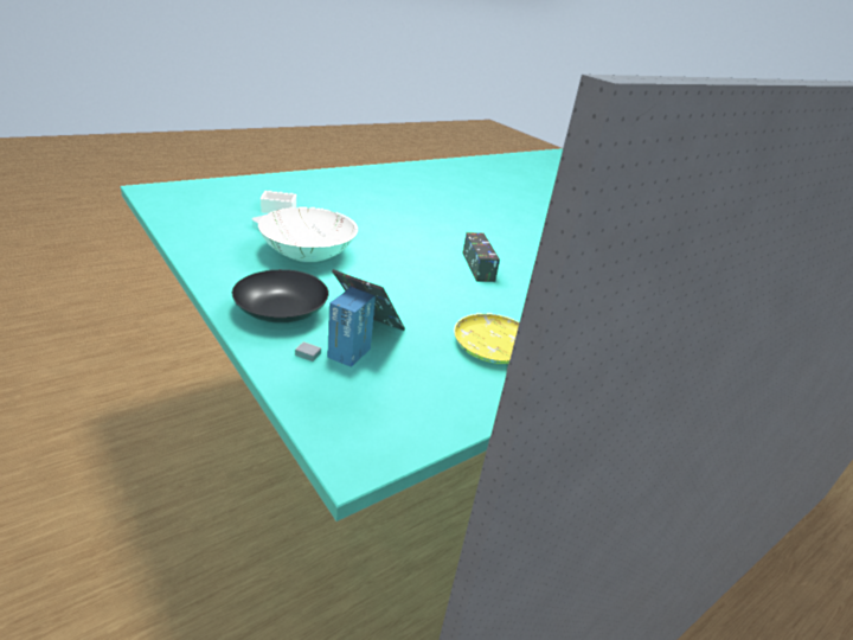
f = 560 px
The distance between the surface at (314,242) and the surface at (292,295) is 25 centimeters.
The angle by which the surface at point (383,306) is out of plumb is 38°.
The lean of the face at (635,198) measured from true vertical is 0°.
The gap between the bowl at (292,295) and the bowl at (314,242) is 6 centimeters.
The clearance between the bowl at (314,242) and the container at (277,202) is 11 centimeters.
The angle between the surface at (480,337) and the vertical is 90°.
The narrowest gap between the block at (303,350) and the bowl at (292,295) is 5 centimeters.
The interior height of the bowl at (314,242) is 6 centimeters.
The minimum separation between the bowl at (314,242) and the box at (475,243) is 26 centimeters.
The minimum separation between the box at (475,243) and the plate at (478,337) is 17 centimeters.
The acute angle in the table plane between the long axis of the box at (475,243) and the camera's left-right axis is 80°.
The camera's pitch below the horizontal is 32°.
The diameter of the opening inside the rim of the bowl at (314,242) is 21 centimeters.
